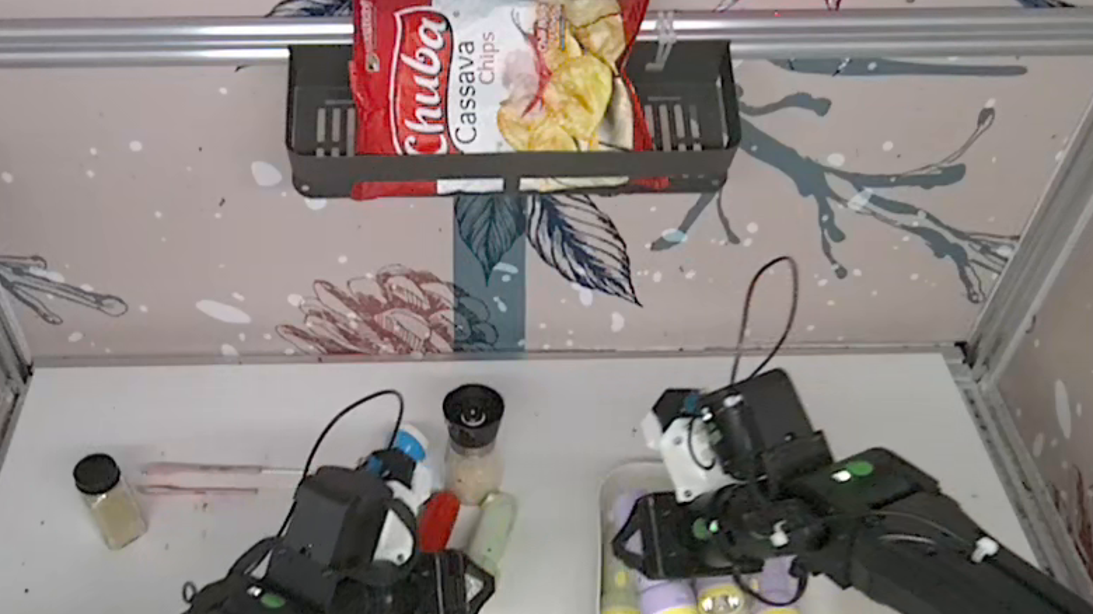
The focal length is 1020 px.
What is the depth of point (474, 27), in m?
0.873
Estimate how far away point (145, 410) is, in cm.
121.6
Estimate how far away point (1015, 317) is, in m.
1.215
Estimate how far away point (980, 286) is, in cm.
121.4
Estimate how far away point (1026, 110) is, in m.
1.026
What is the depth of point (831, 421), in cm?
107.1
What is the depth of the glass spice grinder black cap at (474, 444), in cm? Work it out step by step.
Endpoints: (474, 384), (474, 503)
Physical span ≈ 13.0 cm
Span in pixels = 503 - 384 = 119 px
Distance from the camera = focal length · physical span / span in pixels = 1020 · 13.0 / 119 = 111.4 cm
